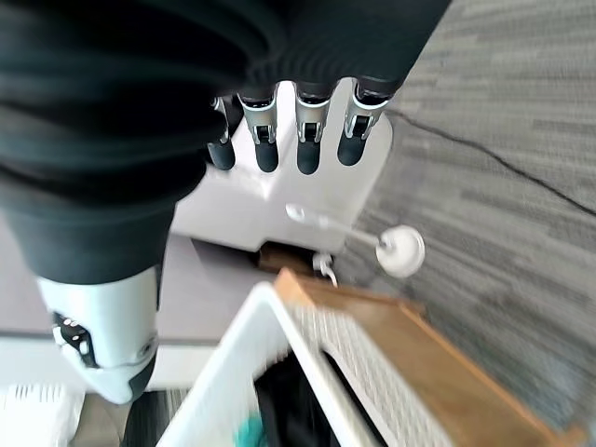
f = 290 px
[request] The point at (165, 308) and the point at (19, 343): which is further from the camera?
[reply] the point at (165, 308)
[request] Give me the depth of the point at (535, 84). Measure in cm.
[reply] about 63.3 cm
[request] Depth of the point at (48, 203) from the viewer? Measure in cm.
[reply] about 5.4 cm
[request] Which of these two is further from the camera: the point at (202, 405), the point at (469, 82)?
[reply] the point at (469, 82)
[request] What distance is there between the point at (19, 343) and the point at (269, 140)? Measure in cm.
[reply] about 42.6 cm
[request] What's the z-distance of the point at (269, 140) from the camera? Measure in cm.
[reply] about 15.9 cm
